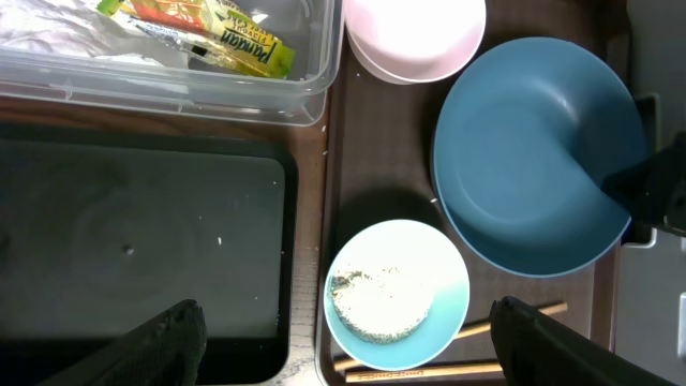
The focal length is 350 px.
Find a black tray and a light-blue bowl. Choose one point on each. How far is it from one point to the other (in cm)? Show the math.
Black tray: at (103, 191), depth ≈ 28.1 cm
Light-blue bowl: at (403, 239), depth ≈ 30.7 cm
Gap across the image ≈ 25.2 cm
Depth gap = 30.7 - 28.1 = 2.6 cm
Straight-line distance = √(gap across the image² + depth gap²) = √(25.2² + 2.6²) = 25.3 cm
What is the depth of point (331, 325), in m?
0.278
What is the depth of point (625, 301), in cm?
35.2
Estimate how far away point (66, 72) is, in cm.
22.7
